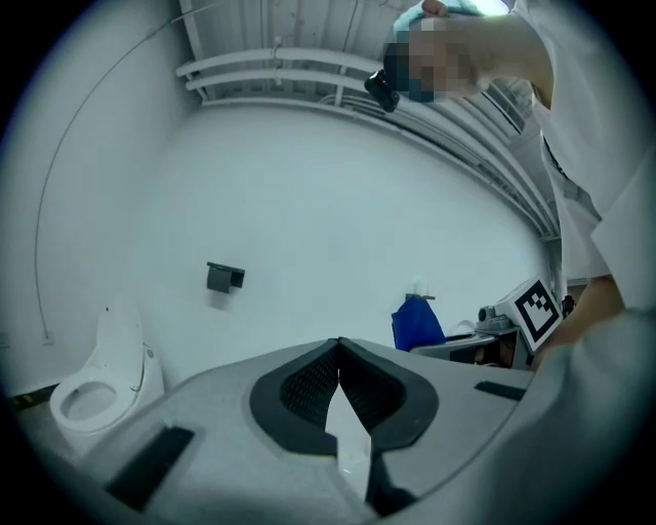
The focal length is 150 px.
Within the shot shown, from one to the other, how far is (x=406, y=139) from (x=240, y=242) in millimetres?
1642

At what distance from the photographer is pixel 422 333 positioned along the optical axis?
6.45 inches

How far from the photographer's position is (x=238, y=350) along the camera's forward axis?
71.2 cm

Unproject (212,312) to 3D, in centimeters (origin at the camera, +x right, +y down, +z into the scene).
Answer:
(-66.7, 27.6, 72.1)

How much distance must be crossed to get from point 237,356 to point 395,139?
2.001m

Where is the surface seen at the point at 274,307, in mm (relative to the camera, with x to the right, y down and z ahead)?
(-310, 237, 788)

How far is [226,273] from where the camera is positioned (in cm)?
67.4

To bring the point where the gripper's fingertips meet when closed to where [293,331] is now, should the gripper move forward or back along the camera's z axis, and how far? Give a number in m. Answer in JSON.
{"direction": "forward", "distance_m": 0.674}

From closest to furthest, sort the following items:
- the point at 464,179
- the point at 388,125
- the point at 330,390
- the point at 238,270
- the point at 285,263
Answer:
the point at 330,390 → the point at 238,270 → the point at 285,263 → the point at 388,125 → the point at 464,179

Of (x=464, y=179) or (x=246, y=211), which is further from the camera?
(x=464, y=179)

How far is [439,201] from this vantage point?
1111mm

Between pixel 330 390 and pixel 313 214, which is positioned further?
pixel 313 214

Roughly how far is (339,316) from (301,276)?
12.10 inches

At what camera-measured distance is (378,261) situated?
933 mm

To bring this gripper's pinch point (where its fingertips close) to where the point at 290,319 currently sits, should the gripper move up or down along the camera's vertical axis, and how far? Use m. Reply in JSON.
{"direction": "down", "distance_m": 0.250}

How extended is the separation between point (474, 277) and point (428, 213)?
71.6 cm

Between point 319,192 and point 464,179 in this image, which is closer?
point 319,192

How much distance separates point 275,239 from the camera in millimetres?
845

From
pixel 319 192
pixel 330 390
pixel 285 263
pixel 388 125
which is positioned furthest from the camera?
pixel 388 125

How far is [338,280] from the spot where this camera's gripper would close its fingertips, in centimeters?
76.4

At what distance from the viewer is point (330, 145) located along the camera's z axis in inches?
39.49

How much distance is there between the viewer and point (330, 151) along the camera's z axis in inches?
39.15

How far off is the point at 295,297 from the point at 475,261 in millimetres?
1537

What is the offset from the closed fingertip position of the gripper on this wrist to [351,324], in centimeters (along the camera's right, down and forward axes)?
(10.0, 29.7, 73.4)

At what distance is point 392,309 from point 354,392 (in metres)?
0.915

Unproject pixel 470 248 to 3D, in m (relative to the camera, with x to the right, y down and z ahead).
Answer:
(1.254, -0.130, 1.124)

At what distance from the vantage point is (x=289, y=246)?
0.853 meters
